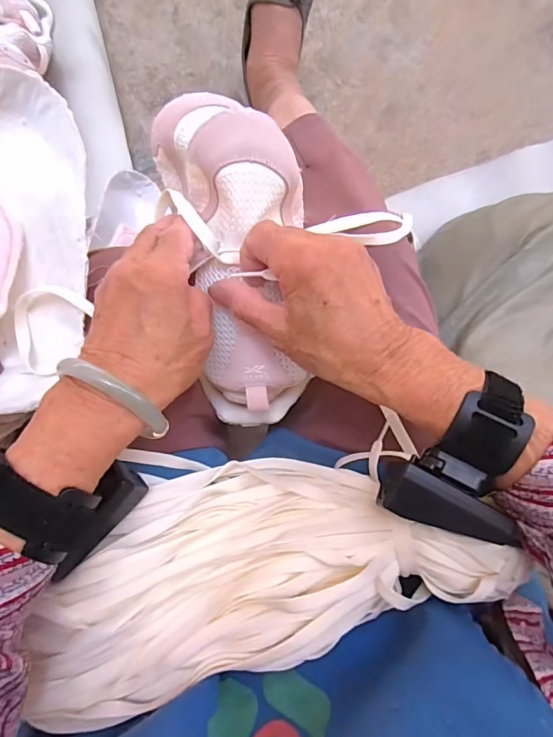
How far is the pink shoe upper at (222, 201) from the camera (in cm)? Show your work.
Endpoints: (199, 92), (276, 422)
Real size ≈ 23.4 cm
Size in pixels = √((276 - 199)² + (422 - 92)²) = 339 px
Focal length ≈ 440 px
Depth = focal length × real size / size in pixels = 440 × 23.4 / 339 = 30.4 cm
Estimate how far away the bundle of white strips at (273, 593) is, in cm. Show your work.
Endpoints: (22, 715), (524, 551)
Real size ≈ 32.7 cm
Size in pixels = √((524 - 22)² + (715 - 551)²) = 528 px
Depth = focal length × real size / size in pixels = 440 × 32.7 / 528 = 27.3 cm
